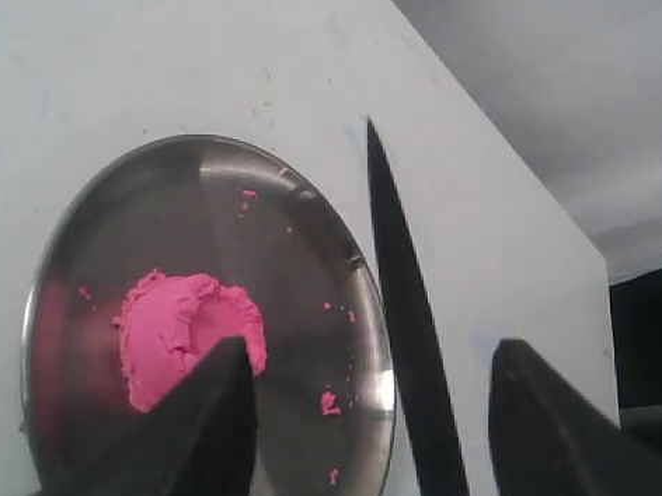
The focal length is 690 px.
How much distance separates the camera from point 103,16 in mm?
390

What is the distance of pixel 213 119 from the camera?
1.427ft

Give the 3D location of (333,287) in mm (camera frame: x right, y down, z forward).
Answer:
(2, 27, 480)

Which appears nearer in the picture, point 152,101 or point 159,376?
point 159,376

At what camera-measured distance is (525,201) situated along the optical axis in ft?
2.662

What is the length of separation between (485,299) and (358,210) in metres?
0.198

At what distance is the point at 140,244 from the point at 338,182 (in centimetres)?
19.4

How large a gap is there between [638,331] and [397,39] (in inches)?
78.70

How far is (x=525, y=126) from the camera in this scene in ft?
2.897

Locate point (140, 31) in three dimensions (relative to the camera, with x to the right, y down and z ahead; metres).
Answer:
(-0.112, -0.128, 0.408)

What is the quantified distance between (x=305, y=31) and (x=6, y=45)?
0.844ft

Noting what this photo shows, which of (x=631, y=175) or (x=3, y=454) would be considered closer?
(x=3, y=454)

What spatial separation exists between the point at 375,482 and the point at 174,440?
37.7 cm

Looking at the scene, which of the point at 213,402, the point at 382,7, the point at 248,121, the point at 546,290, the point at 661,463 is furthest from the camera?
the point at 546,290

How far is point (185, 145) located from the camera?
1.284ft

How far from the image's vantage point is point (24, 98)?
0.338 metres

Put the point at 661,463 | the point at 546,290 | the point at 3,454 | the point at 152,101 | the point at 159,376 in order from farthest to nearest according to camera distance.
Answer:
the point at 546,290, the point at 152,101, the point at 159,376, the point at 3,454, the point at 661,463

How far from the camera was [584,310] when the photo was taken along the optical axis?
2.828ft

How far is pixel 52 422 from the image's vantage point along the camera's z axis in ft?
1.000

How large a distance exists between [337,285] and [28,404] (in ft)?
0.759

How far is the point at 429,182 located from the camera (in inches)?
25.14

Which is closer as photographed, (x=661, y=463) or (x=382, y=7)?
(x=661, y=463)

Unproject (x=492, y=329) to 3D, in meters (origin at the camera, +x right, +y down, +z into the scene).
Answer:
(0.154, 0.078, 0.655)
